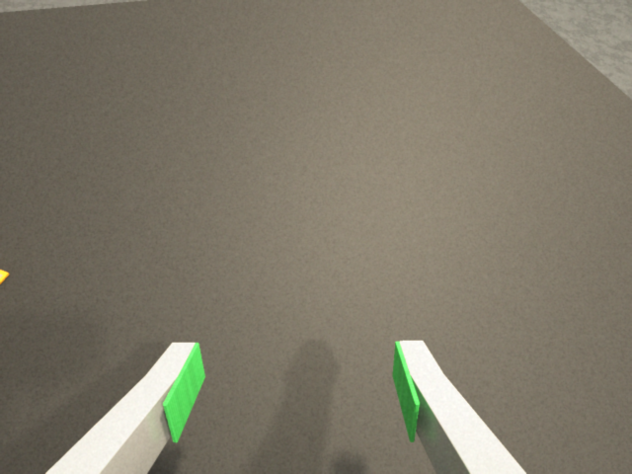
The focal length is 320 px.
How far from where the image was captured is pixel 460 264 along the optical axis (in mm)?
195

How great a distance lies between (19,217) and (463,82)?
0.341m

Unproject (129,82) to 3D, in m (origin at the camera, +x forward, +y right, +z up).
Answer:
(0.257, -0.147, 0.122)

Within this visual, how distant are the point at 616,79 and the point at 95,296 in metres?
2.386

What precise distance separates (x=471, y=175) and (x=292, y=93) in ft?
0.497

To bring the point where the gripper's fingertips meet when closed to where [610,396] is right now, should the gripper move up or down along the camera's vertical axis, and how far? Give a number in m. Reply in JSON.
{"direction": "down", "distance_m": 0.035}

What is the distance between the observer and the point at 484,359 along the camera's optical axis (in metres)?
0.168

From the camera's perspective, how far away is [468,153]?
24.1 cm

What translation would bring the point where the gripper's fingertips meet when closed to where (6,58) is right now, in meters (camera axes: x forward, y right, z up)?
(0.143, -0.243, 0.189)

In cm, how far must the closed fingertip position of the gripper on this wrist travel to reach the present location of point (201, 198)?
13.0

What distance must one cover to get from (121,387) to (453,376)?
16.1 cm

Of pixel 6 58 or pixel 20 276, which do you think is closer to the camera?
pixel 20 276

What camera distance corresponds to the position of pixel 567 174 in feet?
0.776

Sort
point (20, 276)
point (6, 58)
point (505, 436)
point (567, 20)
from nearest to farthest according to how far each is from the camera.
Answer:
1. point (505, 436)
2. point (20, 276)
3. point (6, 58)
4. point (567, 20)

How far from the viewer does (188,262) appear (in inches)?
7.28

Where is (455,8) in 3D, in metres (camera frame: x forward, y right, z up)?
(0.346, 0.149, 0.244)

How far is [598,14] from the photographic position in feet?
6.543

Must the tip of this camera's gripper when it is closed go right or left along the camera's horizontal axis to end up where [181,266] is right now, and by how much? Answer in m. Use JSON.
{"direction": "left", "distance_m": 0.069}

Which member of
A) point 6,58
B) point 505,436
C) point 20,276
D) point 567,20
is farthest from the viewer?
point 567,20

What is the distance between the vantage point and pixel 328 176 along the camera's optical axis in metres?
0.222

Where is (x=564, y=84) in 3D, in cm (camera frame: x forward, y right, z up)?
(29.0, 22.3, 13.7)

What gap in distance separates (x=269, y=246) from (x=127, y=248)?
0.081m

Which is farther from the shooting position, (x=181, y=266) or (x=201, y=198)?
(x=201, y=198)

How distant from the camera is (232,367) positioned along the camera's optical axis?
0.159m

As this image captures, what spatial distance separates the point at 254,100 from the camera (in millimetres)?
255

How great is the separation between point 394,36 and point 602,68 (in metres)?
2.116

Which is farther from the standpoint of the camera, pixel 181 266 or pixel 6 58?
pixel 6 58
